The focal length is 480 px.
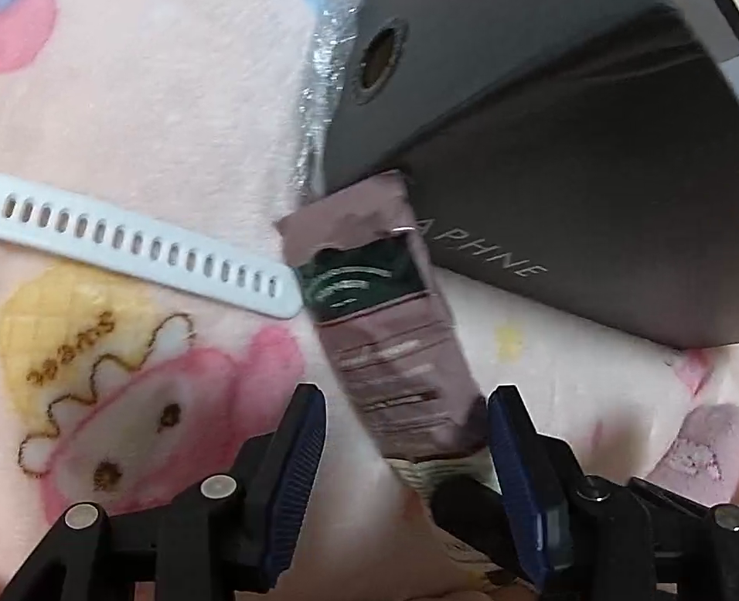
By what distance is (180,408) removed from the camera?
0.113 metres

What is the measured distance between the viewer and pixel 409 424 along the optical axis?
5.22 inches

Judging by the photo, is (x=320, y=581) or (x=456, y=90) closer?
(x=456, y=90)

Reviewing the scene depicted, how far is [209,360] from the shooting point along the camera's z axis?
11.8 centimetres

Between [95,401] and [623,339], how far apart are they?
0.233m

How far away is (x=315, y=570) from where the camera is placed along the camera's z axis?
0.130m

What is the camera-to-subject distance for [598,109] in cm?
7.8

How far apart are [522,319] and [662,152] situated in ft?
0.342

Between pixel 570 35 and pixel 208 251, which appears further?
pixel 208 251

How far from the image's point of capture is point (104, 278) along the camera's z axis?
4.10 inches

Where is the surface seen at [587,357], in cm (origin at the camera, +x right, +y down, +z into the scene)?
(10.0, 2.7, 20.3)

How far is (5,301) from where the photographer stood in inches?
3.54

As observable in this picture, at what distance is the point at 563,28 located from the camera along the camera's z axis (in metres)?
0.067

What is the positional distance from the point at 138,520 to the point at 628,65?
12.0cm

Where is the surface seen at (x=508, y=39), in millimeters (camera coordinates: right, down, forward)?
(26, -50, 79)

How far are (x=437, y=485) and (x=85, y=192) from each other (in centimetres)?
12.9

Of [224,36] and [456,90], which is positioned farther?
[224,36]

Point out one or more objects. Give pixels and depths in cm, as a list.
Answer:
- tube (386,329): 12.4 cm
- DAPHNE box (560,98): 7.8 cm
- blanket (113,28): 10.3 cm
